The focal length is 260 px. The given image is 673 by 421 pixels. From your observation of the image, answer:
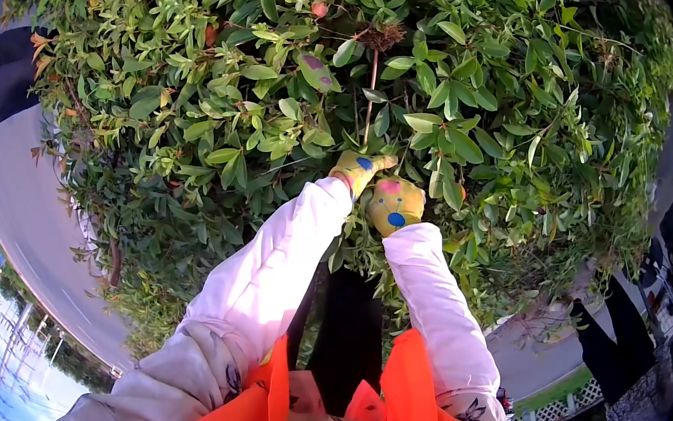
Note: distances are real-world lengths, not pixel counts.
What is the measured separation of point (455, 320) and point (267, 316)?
225 millimetres

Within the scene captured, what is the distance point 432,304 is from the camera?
304 millimetres

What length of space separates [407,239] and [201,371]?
0.947 ft

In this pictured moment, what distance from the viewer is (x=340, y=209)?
13.79 inches

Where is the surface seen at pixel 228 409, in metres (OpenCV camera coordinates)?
(-0.078, 0.147, 0.136)

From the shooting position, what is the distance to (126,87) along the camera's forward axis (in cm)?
28.7

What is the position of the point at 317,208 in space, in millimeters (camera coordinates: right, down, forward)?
(-24, -2, 326)

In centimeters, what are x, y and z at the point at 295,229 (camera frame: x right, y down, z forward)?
(-4.6, 2.2, 29.0)

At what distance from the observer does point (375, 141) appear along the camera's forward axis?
43.4 centimetres

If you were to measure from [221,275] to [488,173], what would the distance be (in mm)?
427

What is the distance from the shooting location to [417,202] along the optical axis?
0.38 metres

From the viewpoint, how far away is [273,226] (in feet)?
0.97

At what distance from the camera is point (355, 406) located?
1.109ft

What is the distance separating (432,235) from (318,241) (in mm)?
160

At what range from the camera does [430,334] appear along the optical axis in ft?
0.95

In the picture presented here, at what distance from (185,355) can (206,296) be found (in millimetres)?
71

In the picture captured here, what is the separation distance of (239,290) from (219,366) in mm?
79

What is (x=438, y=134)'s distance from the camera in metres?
0.29
